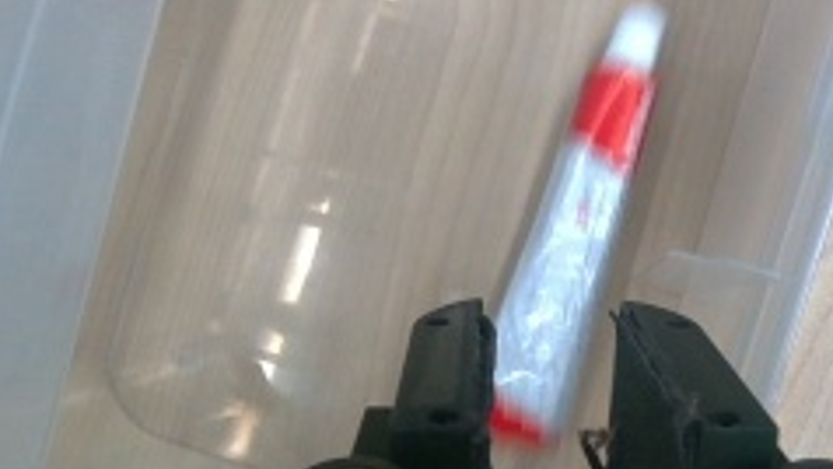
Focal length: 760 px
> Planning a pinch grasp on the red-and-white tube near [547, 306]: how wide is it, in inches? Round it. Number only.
1
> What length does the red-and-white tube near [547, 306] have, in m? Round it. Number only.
0.14
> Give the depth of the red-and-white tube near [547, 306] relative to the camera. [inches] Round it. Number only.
9
